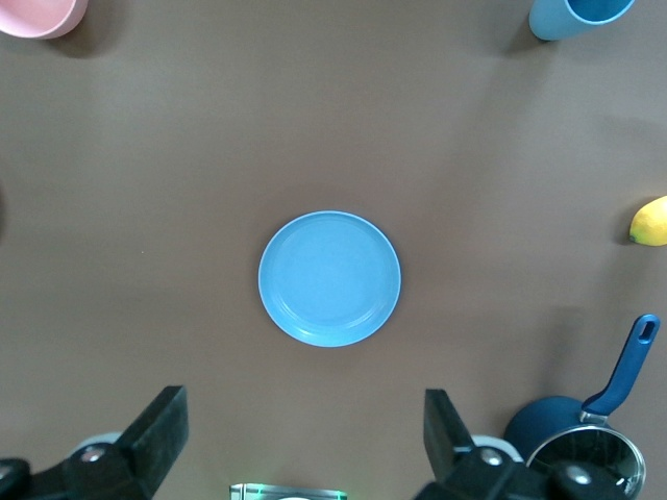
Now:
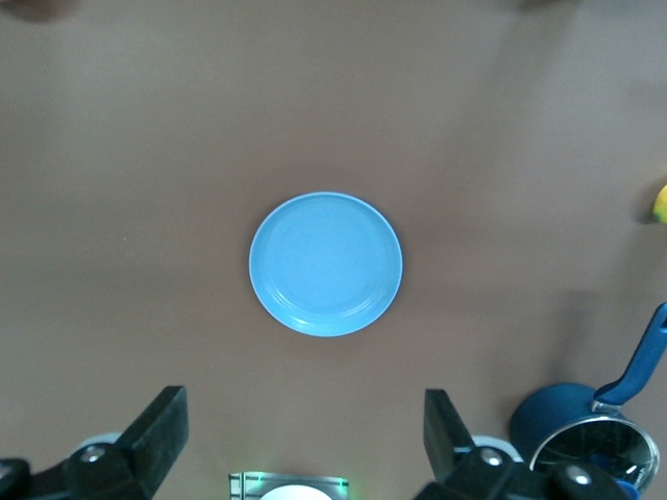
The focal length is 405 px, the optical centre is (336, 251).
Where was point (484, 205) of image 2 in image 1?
[475, 225]
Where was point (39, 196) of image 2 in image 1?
[65, 210]
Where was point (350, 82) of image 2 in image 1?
[355, 113]
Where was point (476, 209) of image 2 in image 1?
[469, 229]
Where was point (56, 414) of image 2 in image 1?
[64, 422]
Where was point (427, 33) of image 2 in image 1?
[424, 72]
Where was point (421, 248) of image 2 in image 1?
[418, 264]
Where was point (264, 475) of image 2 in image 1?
[264, 488]
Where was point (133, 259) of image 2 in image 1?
[149, 271]
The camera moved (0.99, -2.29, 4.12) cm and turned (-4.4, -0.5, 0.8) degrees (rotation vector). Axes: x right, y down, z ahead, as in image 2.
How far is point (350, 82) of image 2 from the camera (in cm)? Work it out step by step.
Match in image 1: (355, 113)
Lens distortion: small
Corrected for the turn = (355, 113) rotated by (4.4, 0.5, -0.8) degrees = (357, 77)
Shift in x = 357 - 350 = 7 px, too small to triangulate
Estimated depth ≈ 47.7 cm
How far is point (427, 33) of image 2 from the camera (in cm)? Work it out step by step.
Match in image 1: (424, 72)
Lens distortion: small
Corrected for the turn = (424, 72) rotated by (4.4, 0.5, -0.8) degrees = (428, 32)
Shift in x = 428 - 427 = 1 px, too small to triangulate
Estimated depth ≈ 46.0 cm
